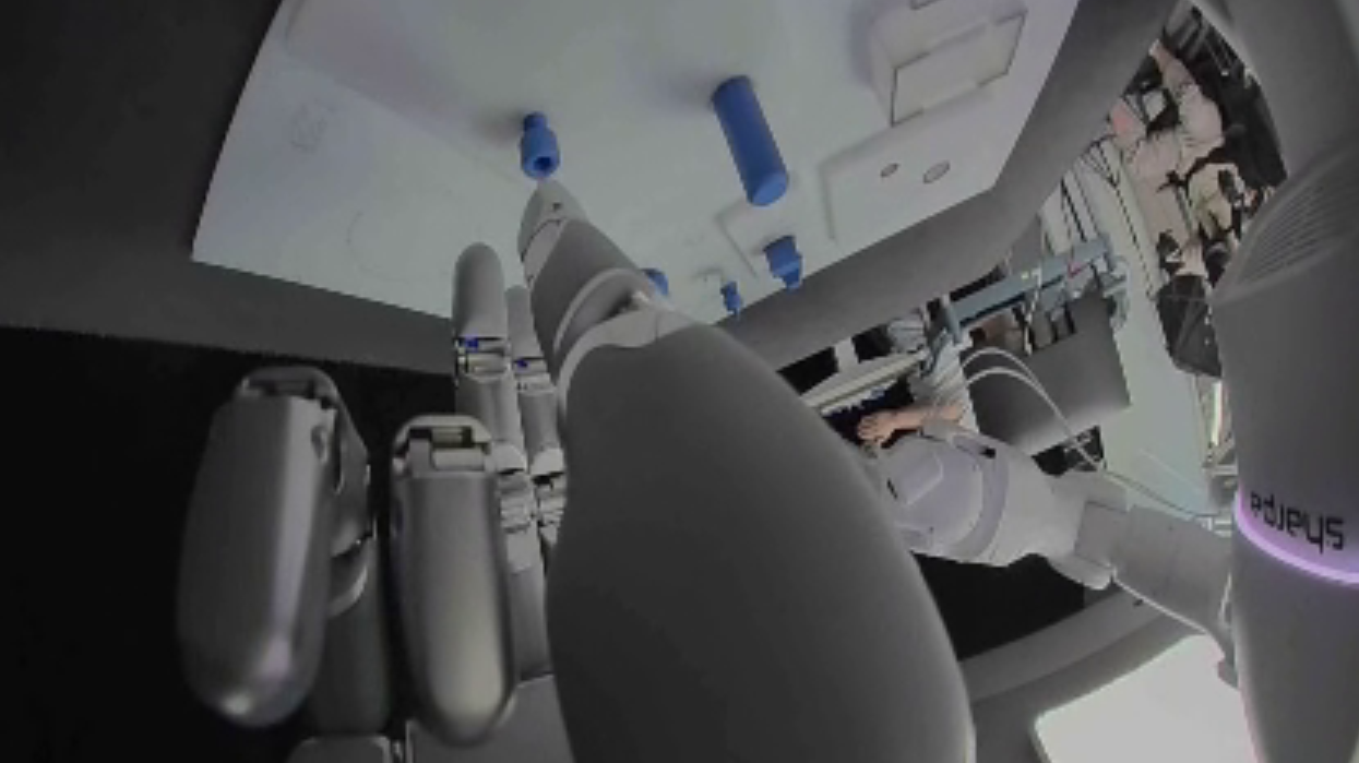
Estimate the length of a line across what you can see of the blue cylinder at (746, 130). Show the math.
Real size ≈ 4.1 cm
Edge pixels: (728, 80), (772, 200)
Size in pixels = √((772 − 728)² + (200 − 80)²) = 128 px
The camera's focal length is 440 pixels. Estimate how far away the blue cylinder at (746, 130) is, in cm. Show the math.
Distance = focal length × real size / size in pixels = 440 × 4.1 / 128 = 14.1 cm
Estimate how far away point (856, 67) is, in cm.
15.8
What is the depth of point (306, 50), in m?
0.089
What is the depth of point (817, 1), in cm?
12.5
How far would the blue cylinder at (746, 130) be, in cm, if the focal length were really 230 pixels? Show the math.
Distance = focal length × real size / size in pixels = 230 × 4.1 / 128 = 7.4 cm
